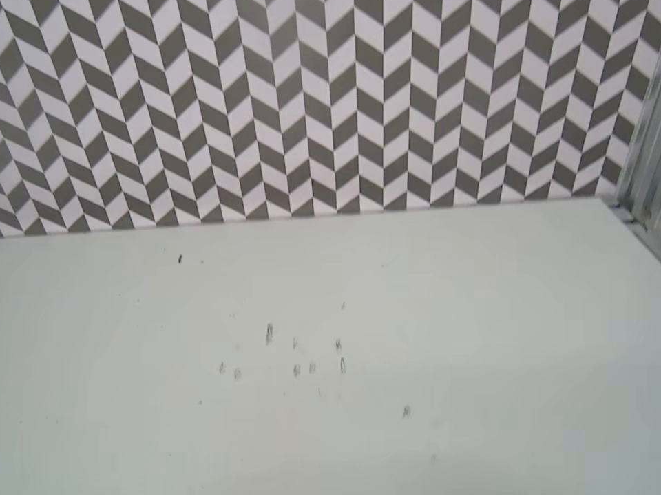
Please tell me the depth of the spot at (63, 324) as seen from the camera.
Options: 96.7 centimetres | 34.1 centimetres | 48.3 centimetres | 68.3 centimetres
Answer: 34.1 centimetres
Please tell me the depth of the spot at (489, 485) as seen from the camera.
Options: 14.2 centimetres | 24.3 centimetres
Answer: 24.3 centimetres
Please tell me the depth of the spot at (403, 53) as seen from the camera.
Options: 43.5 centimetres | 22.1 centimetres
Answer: 43.5 centimetres
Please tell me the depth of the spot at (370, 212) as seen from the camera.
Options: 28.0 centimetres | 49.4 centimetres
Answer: 49.4 centimetres
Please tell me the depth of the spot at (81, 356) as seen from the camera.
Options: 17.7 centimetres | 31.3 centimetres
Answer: 31.3 centimetres
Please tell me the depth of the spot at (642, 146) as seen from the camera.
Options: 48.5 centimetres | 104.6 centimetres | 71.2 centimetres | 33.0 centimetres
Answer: 48.5 centimetres
